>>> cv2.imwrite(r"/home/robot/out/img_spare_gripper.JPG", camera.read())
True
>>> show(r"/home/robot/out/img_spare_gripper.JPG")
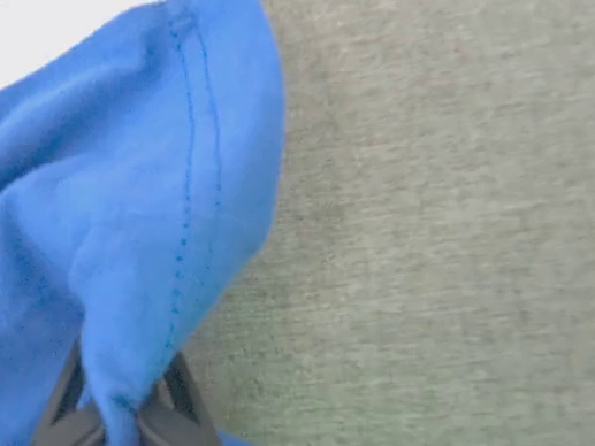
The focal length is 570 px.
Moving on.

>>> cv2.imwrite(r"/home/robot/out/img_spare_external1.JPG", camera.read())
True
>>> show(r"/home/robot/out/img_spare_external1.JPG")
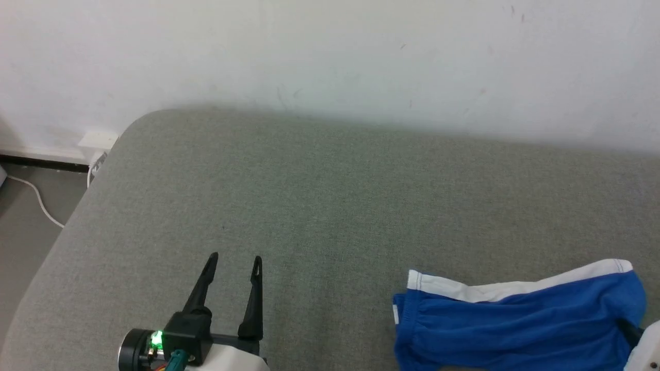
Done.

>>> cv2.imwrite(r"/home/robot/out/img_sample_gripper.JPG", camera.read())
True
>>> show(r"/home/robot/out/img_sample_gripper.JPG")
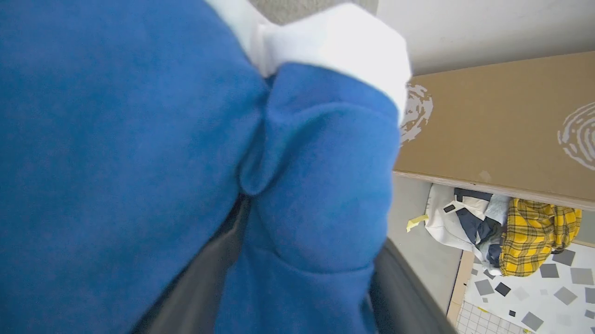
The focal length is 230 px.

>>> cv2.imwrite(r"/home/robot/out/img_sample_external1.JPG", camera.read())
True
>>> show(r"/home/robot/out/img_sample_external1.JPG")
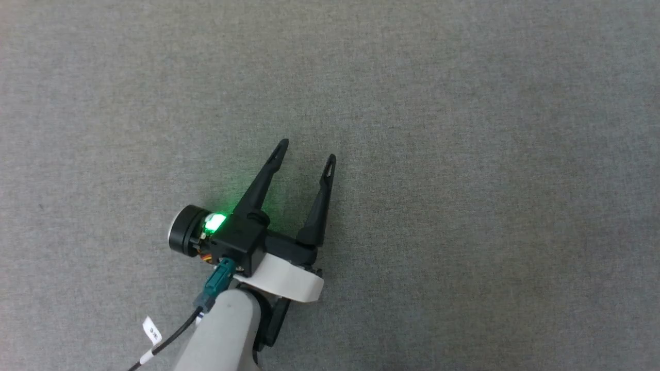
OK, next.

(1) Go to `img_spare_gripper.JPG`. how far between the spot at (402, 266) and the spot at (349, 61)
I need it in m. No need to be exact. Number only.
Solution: 0.05
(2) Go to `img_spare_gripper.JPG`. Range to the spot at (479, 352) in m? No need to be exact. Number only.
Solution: 0.12
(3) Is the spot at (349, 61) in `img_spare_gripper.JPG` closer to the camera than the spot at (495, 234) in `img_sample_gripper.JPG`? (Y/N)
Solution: Y
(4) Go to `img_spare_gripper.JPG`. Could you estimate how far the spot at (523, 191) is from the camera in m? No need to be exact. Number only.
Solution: 0.13
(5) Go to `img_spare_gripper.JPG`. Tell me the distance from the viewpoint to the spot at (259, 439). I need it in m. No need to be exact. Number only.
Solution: 0.11
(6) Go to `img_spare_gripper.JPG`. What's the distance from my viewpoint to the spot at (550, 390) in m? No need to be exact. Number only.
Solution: 0.12
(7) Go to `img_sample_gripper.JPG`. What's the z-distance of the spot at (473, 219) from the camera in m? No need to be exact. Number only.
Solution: 0.92
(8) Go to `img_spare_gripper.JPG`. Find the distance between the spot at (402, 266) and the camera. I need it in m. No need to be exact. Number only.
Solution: 0.13
